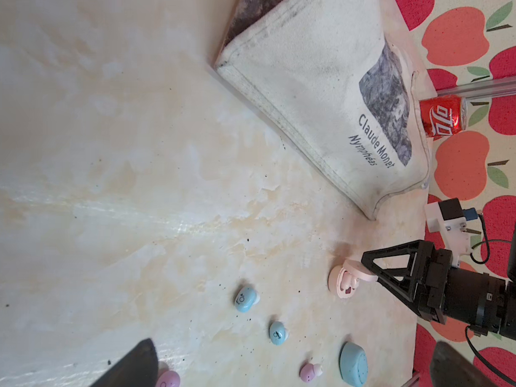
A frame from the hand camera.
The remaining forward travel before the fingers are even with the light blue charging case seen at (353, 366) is 19 cm.
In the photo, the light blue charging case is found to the right of the gripper.
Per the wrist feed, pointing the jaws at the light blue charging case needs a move down.
